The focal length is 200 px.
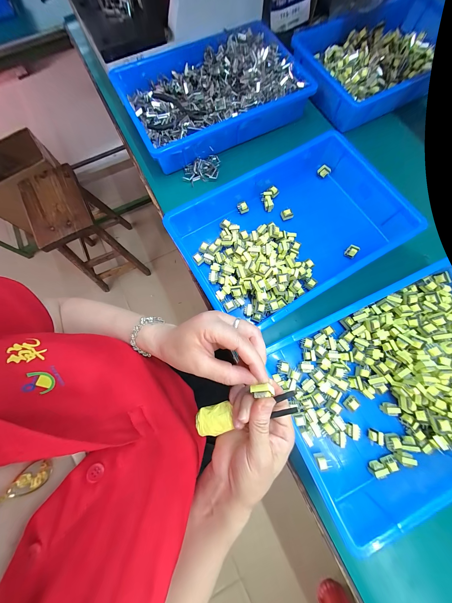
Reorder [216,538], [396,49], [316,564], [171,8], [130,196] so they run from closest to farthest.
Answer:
1. [216,538]
2. [171,8]
3. [396,49]
4. [316,564]
5. [130,196]

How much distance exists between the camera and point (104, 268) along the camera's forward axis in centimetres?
98.7

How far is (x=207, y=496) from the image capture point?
0.215 metres

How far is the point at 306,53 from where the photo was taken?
44.0 centimetres

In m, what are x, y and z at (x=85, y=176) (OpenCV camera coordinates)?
(-0.938, -0.834, 1.324)

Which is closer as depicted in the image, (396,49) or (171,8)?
(171,8)

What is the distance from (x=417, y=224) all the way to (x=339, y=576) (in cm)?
131.3

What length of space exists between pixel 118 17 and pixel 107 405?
0.712 metres

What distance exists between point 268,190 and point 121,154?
4.399ft

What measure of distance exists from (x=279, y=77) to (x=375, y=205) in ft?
1.090

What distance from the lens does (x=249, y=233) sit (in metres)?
0.368

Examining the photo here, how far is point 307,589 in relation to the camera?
81.3 cm

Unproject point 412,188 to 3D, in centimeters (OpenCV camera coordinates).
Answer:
(50.0, -30.5, 53.2)

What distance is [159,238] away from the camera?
117.1cm

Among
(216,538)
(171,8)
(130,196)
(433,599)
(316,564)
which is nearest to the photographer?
(216,538)

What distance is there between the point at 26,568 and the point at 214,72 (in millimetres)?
740

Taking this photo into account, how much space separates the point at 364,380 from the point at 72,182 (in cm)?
108.5

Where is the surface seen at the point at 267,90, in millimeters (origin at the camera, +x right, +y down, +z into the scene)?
(85, -432, 405)

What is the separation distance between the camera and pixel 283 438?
0.680 feet

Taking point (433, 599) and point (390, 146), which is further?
point (390, 146)

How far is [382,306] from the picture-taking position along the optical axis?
12.50 inches

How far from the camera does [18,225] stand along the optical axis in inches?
39.91
